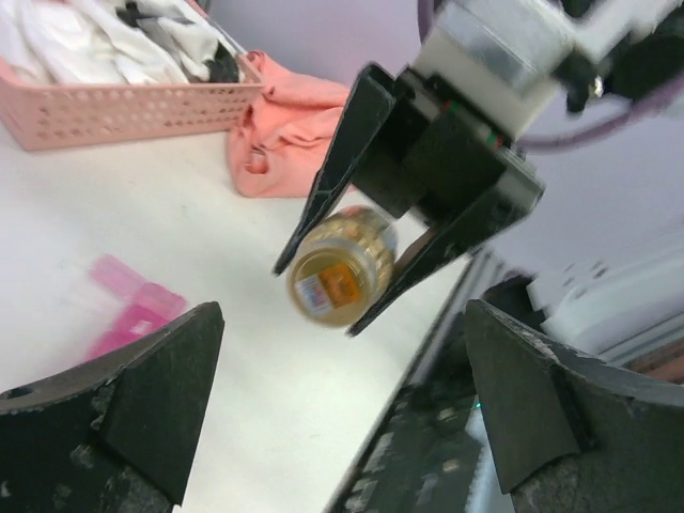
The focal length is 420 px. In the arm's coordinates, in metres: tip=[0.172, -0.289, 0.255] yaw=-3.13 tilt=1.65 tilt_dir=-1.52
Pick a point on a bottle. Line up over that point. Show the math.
Bottle: pixel (343, 264)
Where the gripper would land: (184, 492)
Error right in the image ≈ 0.006 m
Error up in the image ≈ 0.033 m
Image right, in the arm's axes = (cos(yaw), sin(yaw)) = (cos(-3.13), sin(-3.13)) = (-1.000, -0.012)
Image up, in the arm's axes = (-sin(yaw), cos(yaw)) = (0.012, -1.000)
Move = error right × image right + error up × image up = 0.006 × (-1.000, -0.012) + 0.033 × (0.012, -1.000) = (-0.006, -0.033) m
New position = tip + move = (0.172, -0.289) + (-0.006, -0.033) = (0.166, -0.322) m
Distance to move = √((-0.006)² + (-0.033)²) = 0.034 m
Lined up to begin with (within 0.02 m)? 0.034 ≥ 0.02, so no
